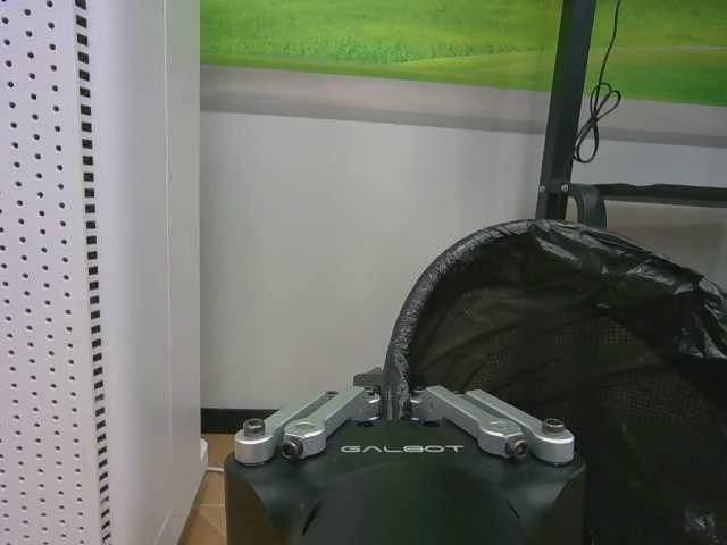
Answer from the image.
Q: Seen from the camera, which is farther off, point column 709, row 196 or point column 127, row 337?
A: point column 709, row 196
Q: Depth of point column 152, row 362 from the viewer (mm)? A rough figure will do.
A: approximately 490 mm
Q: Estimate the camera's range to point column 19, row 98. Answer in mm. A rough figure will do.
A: approximately 371 mm
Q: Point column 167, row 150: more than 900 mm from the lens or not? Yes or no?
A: no
